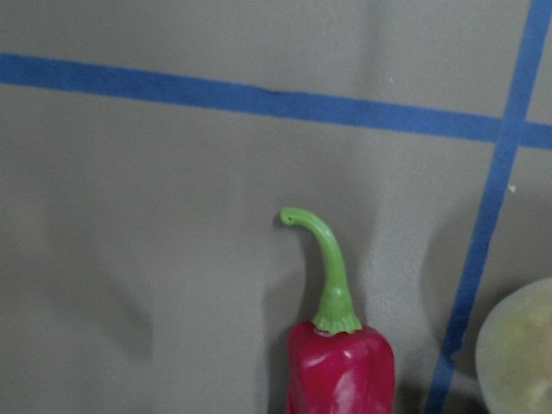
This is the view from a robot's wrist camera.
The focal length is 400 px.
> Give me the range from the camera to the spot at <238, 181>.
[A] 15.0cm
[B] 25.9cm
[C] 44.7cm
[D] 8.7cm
A
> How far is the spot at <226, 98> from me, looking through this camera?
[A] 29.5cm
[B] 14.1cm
B
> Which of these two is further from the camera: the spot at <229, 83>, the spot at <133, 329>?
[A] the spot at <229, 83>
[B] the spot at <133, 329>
B
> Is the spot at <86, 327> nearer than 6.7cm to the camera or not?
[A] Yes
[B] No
B
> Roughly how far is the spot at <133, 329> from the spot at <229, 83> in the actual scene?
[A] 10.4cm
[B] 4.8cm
A
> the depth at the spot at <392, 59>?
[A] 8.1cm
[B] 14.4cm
B
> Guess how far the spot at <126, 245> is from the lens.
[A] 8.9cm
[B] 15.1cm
B
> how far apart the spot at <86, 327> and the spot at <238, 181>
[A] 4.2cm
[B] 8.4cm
B
